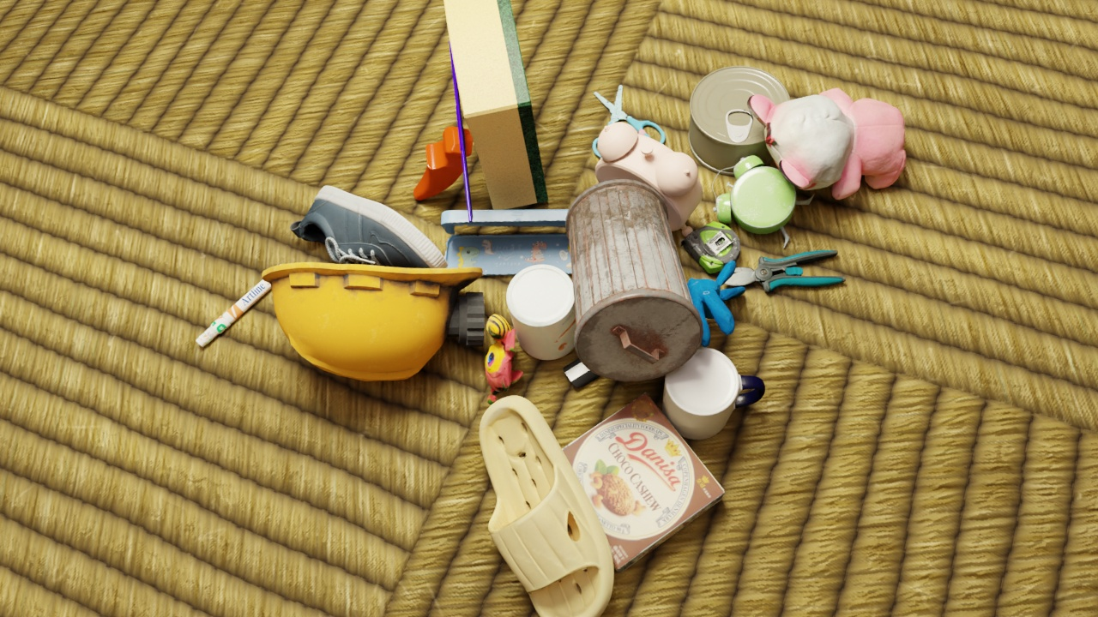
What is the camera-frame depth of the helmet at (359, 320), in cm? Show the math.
Opposite edges: (264, 270), (479, 277)
Real span across the view: about 25.4 cm
Span in the image = sqrt((479 - 264)^2 + (277 - 270)^2) = 215 px
Focal length: about 790 px
Distance from the camera = focal length * real span / span in the image = 790 * 25.4 / 215 = 93.3 cm
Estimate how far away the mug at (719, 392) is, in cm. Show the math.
Opposite edges: (683, 437), (757, 377)
Real span across the view: about 10.7 cm
Span in the image = sqrt((757 - 683)^2 + (437 - 377)^2) = 95 px
Distance from the camera = focal length * real span / span in the image = 790 * 10.7 / 95 = 89.0 cm
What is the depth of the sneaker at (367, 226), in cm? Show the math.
Opposite edges: (304, 215), (445, 265)
Real span across the view: about 19.3 cm
Span in the image = sqrt((445 - 304)^2 + (265 - 215)^2) = 150 px
Distance from the camera = focal length * real span / span in the image = 790 * 19.3 / 150 = 101.6 cm
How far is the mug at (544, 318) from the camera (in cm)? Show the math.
Opposite edges: (541, 264), (541, 360)
Real span across the view: about 11.5 cm
Span in the image = 360 - 264 = 96 px
Distance from the camera = focal length * real span / span in the image = 790 * 11.5 / 96 = 94.6 cm
